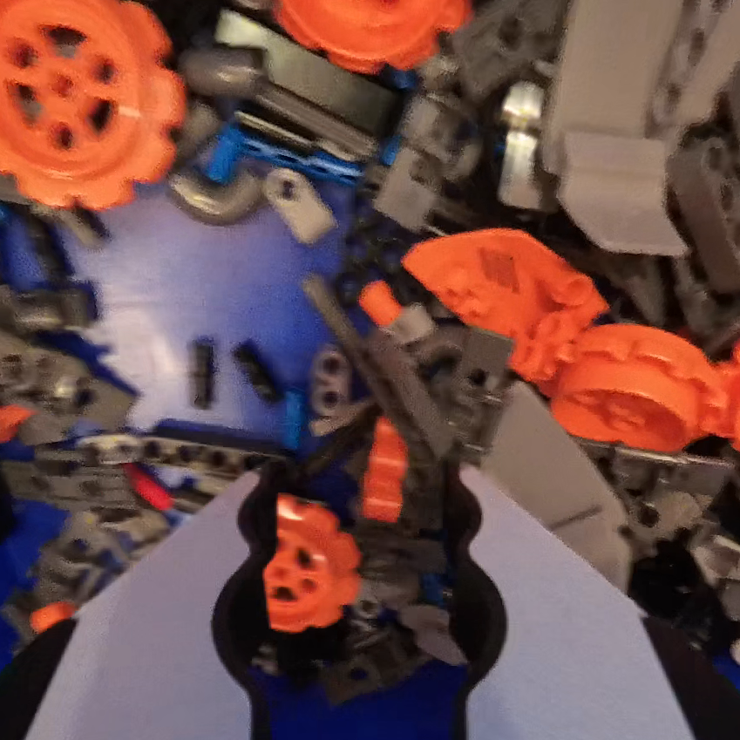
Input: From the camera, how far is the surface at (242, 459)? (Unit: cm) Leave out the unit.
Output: 17.6
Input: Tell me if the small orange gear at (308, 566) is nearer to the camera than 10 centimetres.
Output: no
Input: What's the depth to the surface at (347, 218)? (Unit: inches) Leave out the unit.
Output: 6.7
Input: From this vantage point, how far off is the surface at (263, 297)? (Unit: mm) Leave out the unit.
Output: 173
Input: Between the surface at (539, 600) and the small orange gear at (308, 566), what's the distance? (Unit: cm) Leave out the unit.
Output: 9.2
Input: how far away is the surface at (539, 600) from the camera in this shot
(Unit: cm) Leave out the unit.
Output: 9.2
